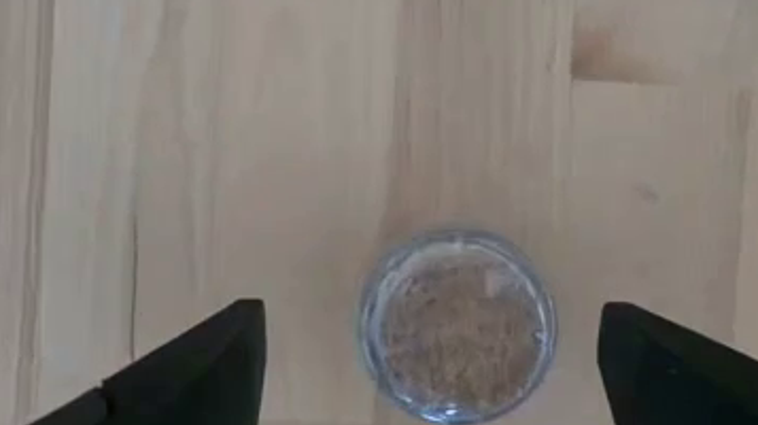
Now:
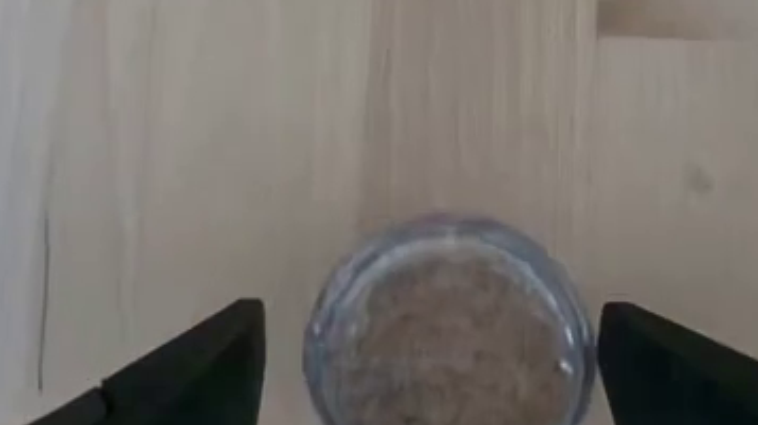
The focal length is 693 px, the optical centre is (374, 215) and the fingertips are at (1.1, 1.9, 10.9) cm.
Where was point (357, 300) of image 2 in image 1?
[399, 287]
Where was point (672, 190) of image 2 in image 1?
[626, 200]
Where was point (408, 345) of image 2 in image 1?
[434, 319]
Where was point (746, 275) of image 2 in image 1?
[682, 267]
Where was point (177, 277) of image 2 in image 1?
[240, 269]
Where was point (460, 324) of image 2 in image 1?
[468, 306]
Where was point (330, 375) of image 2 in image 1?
[380, 338]
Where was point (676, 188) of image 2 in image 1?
[629, 199]
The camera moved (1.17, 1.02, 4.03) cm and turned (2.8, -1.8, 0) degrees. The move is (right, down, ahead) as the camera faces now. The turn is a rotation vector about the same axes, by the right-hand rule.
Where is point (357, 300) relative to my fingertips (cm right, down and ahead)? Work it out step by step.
Match in image 1: (399, 287)
Lens distortion: small
Corrected for the turn = (399, 287) rotated by (-2.8, 1.8, 0) degrees = (421, 322)
Disparity in x = 421 - 357 = 64 px
Pixels from centre = 421 - 374 = 47 px
Depth = (focal length * move right - pixels from centre * move ahead) / disparity = (693 * 1.17 - 47 * 4.03) / 64 = (810.81 - 189.41) / 64 = 621.4 / 64 = 9.7 cm
Right of the camera = (x - centre x) * depth / focal length = (357 - 374) * 9.7 / 693 = -0.2 cm
Down from the camera = (y - centre y) * depth / focal length = (300 - 215) * 9.7 / 693 = 1.2 cm
Offset = (right, down, depth) - fingertips = (-0.2, 1.2, 9.7) - (1.1, 1.9, 10.9) = (-1.3, -0.7, -1.2) cm
Between the fingers? maybe
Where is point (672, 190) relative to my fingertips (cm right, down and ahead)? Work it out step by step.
Match in image 1: (626, 200)
Lens distortion: small
Corrected for the turn = (626, 200) rotated by (-2.8, 1.8, 0) degrees = (651, 234)
Disparity in y = 234 - 190 = 44 px
Pixels from centre = 234 - 215 = 19 px
Depth = (focal length * move down - pixels from centre * move ahead) / disparity = (693 * 1.02 - 19 * 4.03) / 44 = (706.86 - 76.57) / 44 = 630.29 / 44 = 14.3 cm
Right of the camera = (x - centre x) * depth / focal length = (672 - 374) * 14.3 / 693 = 6.1 cm
Down from the camera = (y - centre y) * depth / focal length = (190 - 215) * 14.3 / 693 = -0.5 cm
Offset = (right, down, depth) - fingertips = (6.1, -0.5, 14.3) - (1.1, 1.9, 10.9) = (5.0, -2.4, 3.4) cm
Between the fingers? no
